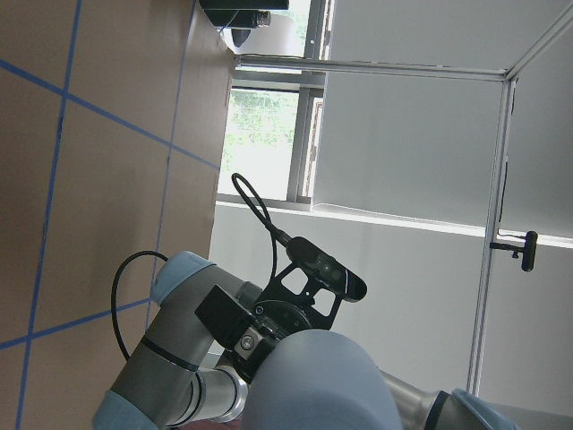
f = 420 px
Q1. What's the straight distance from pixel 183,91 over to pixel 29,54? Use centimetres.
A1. 52.6 cm.

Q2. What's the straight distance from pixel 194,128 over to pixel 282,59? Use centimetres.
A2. 42.5 cm.

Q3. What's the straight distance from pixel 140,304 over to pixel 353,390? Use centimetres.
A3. 86.1 cm.

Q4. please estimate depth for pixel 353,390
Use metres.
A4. 0.257 m.

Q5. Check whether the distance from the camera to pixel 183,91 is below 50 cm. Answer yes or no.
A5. No.

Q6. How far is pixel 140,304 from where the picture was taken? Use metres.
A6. 1.014 m.

